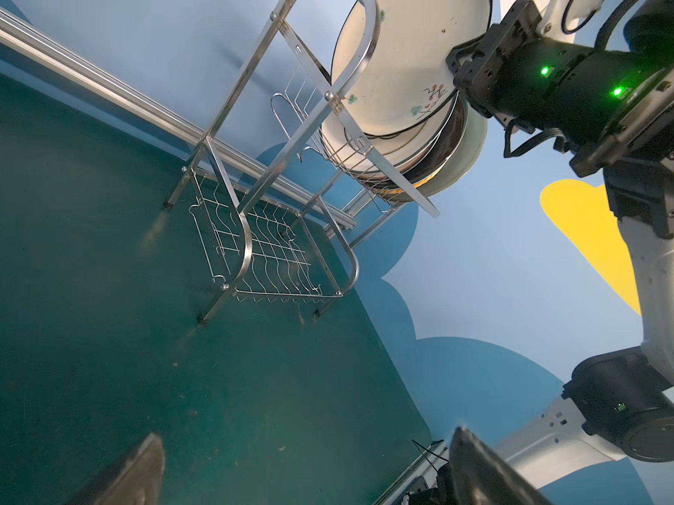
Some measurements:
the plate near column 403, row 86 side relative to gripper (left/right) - Right.
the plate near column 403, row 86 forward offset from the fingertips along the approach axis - 37.0 centimeters.
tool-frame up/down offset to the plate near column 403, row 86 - Up 12.8 centimeters.
